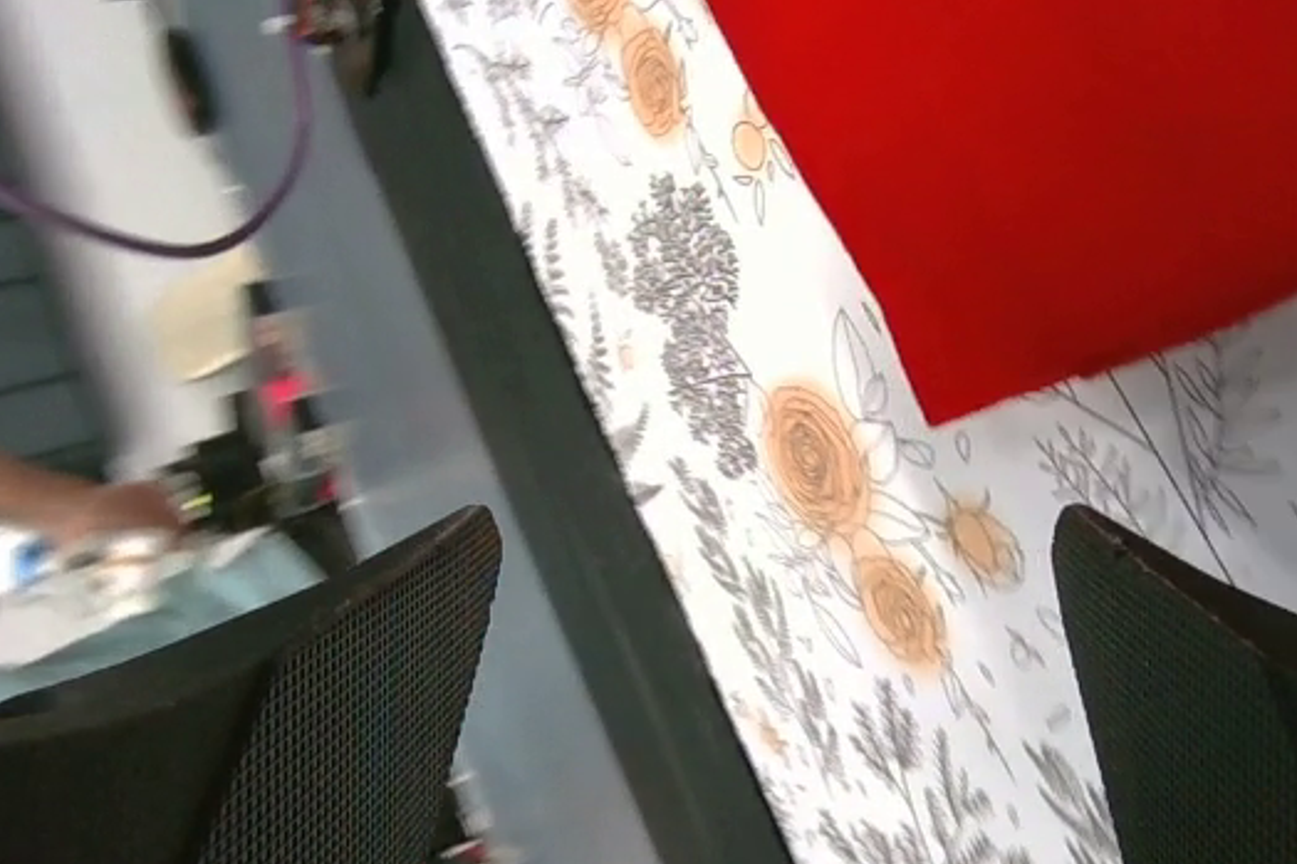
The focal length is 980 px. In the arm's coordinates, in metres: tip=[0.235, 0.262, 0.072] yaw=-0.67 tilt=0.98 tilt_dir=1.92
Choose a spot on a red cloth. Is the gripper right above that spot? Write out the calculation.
Red cloth: pixel (1115, 70)
Spot straight below the gripper: (1025, 423)
Offset right in the picture ≈ 0.020 m
Offset up in the picture ≈ 0.065 m
Picture right, in the arm's axes = (cos(yaw), sin(yaw)) = (cos(-0.67), sin(-0.67)) = (0.784, -0.621)
Picture up, in the arm's axes = (-sin(yaw), cos(yaw)) = (0.621, 0.784)
Move = offset right · picture right + offset up · picture up = 0.020 · (0.784, -0.621) + 0.065 · (0.621, 0.784) = (0.056, 0.039) m
Goal = tip + move = (0.235, 0.262) + (0.056, 0.039) = (0.291, 0.301) m
Length of the move = √(0.056² + 0.039²) = 0.068 m
Lined up (within 0.02 m)? 0.068 ≥ 0.02, so no
